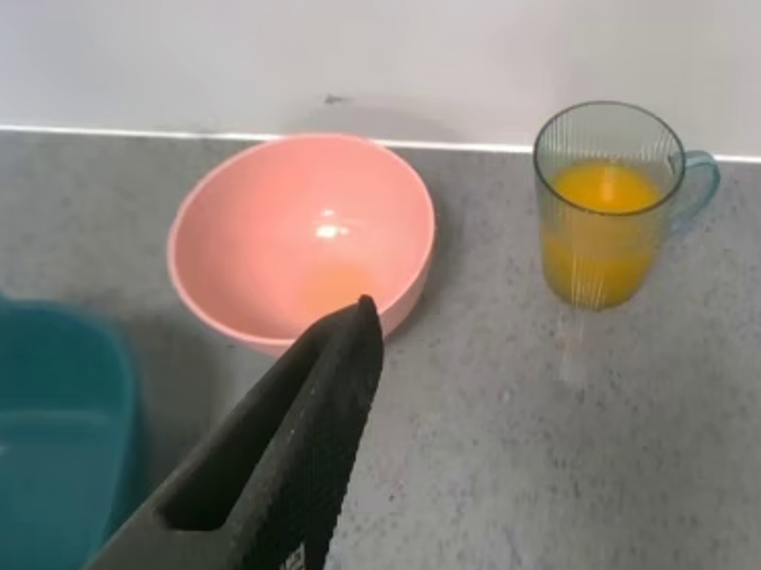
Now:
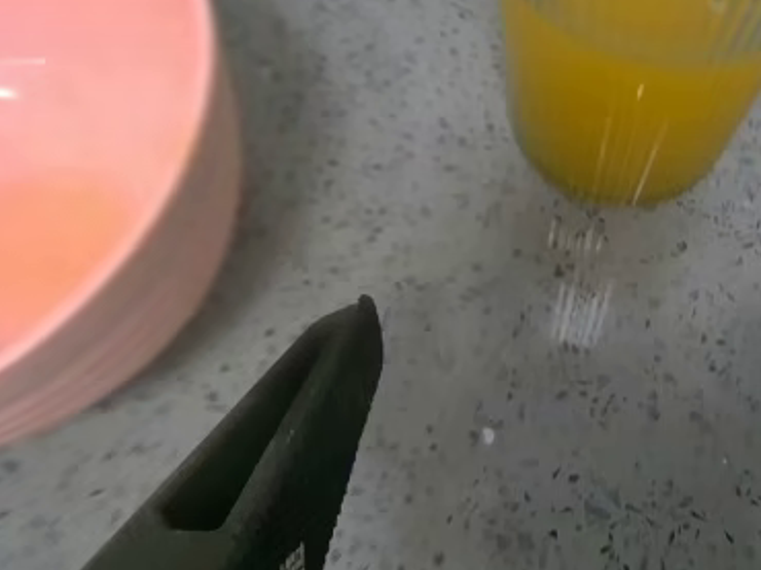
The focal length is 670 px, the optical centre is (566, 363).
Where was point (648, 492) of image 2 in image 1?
[574, 428]
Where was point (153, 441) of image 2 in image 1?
hidden
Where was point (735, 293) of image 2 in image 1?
[631, 351]
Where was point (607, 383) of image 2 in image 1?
[564, 381]
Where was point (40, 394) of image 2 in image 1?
hidden
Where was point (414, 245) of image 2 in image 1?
[490, 313]
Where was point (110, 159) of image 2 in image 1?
[370, 263]
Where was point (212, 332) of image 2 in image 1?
[400, 338]
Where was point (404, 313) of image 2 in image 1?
[481, 341]
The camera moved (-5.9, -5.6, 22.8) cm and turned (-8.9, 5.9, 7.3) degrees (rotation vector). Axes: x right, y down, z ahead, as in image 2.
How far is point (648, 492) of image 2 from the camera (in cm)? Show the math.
In image 1: (574, 428)
Lens distortion: small
Without the rotation = (574, 428) rotated by (8.9, -5.9, -7.3) degrees = (507, 327)
Shift in y = 327 - 492 = -165 px
Pixels from centre = 327 - 363 = -36 px
Depth = (focal length * move down - pixels from centre * move ahead) / shift = (670 * (-5.6) - (-36) * 22.8) / (-165) = (-3752 - (-820.8)) / (-165) = -2931.2 / (-165) = 17.8 cm
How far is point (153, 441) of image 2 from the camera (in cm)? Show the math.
In image 1: hidden, so can't triangulate
Depth by eye ~ 17.2 cm
